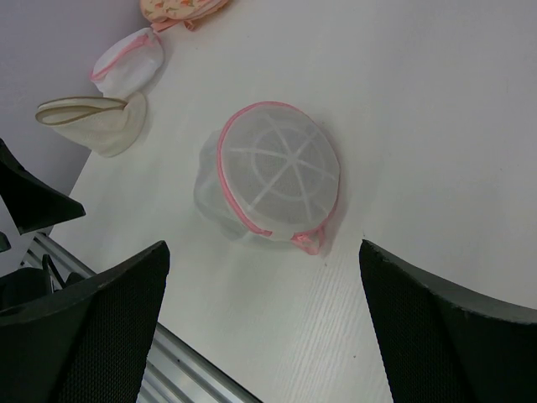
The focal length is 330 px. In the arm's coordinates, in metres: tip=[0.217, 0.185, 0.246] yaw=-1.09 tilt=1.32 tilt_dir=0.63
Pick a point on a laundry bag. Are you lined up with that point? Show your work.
Laundry bag: at (267, 185)
Where the gripper would land if lowered vertically: (378, 301)
Error right in the image ≈ -0.077 m
Error up in the image ≈ 0.112 m
Image right, in the arm's axes = (cos(yaw), sin(yaw)) = (cos(-1.09), sin(-1.09)) = (0.462, -0.887)
Image up, in the arm's axes = (-sin(yaw), cos(yaw)) = (0.887, 0.462)
Move = error right × image right + error up × image up = -0.077 × (0.462, -0.887) + 0.112 × (0.887, 0.462) = (0.064, 0.120) m
New position = tip + move = (0.217, 0.185) + (0.064, 0.120) = (0.281, 0.305) m
Distance to move = √(0.064² + 0.120²) = 0.136 m
Lined up (within 0.02 m)? 0.136 ≥ 0.02, so no
